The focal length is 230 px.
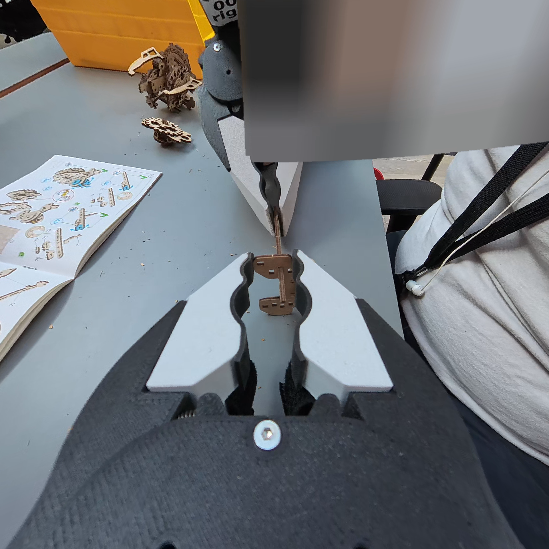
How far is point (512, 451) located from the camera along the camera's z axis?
0.225 meters

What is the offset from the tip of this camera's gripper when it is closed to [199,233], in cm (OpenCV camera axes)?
(-7.2, -2.6, 7.1)

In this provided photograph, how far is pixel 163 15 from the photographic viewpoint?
36.0 cm

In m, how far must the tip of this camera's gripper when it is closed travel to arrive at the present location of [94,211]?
0.199

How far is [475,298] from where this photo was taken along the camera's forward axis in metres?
0.220

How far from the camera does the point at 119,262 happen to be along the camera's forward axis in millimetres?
201

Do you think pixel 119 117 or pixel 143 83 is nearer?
pixel 143 83

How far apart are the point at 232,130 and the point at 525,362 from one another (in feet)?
1.035

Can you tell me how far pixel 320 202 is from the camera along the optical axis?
0.254m

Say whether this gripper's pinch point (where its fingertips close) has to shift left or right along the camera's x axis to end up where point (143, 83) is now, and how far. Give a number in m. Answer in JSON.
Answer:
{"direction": "left", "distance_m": 0.179}

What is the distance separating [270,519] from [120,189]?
0.994ft

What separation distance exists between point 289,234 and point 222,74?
0.450 ft

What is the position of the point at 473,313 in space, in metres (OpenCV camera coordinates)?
(0.193, 0.038, 0.223)

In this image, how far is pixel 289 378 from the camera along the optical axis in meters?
0.153

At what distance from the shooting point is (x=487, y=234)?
20.4cm

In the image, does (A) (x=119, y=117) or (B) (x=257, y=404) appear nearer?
(B) (x=257, y=404)

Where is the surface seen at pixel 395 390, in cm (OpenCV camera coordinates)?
(3.3, 3.1, 6.2)

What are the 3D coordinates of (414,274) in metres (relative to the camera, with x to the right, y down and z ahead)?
(0.168, 0.000, 0.276)

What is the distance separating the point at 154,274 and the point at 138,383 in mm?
150

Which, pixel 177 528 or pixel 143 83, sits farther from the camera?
pixel 143 83

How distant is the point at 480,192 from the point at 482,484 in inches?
9.71

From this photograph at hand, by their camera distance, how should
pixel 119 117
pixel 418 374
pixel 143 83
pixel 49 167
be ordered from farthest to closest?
pixel 119 117 → pixel 143 83 → pixel 49 167 → pixel 418 374

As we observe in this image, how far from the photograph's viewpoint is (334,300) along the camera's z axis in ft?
0.307

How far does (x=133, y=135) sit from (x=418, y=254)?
1.348 feet

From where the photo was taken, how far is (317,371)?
0.222 ft

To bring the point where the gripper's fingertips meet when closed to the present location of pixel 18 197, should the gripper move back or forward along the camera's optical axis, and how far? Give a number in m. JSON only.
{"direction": "forward", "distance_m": 0.084}

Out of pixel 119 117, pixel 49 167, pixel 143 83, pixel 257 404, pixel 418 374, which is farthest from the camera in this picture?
pixel 119 117
